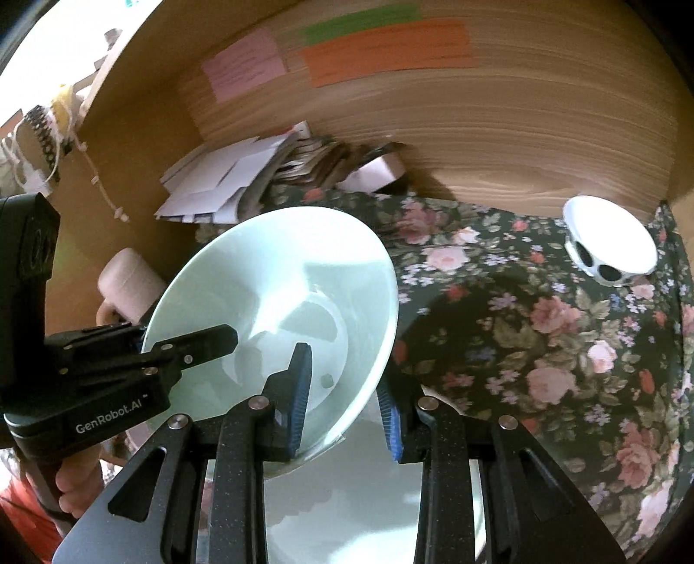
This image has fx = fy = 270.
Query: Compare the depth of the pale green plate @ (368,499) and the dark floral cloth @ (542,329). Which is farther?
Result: The dark floral cloth, by depth.
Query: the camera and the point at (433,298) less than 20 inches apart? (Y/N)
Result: Y
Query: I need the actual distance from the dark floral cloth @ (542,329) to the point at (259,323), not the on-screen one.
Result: Approximately 9.6 inches.
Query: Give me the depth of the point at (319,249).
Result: It's 5.9 inches away.
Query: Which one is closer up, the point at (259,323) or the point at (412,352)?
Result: It looks like the point at (259,323) is nearer.
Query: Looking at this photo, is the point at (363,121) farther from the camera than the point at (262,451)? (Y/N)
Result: Y
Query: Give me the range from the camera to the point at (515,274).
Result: The camera is 9.7 inches from the point at (515,274).
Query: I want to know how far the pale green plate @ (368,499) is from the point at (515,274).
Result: Just about 10.1 inches.
